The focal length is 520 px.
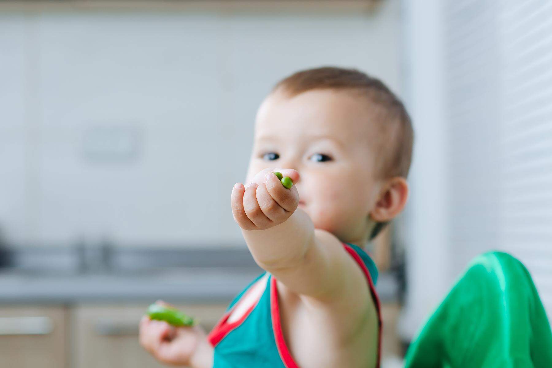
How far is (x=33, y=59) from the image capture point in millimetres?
2602

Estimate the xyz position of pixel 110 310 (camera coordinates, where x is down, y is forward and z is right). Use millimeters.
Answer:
(474, 1953, -619)

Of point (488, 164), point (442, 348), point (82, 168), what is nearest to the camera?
point (442, 348)

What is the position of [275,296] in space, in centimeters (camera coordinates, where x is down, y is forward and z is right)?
(12, 57, 0)

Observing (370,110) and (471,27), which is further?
(471,27)

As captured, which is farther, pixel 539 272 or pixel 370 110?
pixel 539 272

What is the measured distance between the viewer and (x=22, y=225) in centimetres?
258

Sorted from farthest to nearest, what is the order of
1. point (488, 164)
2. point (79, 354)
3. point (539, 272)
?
point (79, 354) > point (488, 164) > point (539, 272)

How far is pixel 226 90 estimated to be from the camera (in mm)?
2615

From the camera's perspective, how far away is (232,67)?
8.59 ft

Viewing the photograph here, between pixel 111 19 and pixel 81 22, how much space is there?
15cm

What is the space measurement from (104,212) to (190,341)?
2053 mm

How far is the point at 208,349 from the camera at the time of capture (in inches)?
25.8

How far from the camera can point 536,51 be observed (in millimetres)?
1305

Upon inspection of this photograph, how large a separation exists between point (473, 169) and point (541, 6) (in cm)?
59

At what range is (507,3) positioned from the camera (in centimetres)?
147

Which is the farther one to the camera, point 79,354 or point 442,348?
point 79,354

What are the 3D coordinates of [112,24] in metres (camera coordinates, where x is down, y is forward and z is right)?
(-0.80, 2.61, -0.82)

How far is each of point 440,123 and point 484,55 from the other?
32 cm

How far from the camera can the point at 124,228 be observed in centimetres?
258

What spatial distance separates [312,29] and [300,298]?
2.25 meters

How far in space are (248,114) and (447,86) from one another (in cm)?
105

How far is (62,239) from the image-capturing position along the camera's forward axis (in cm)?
258
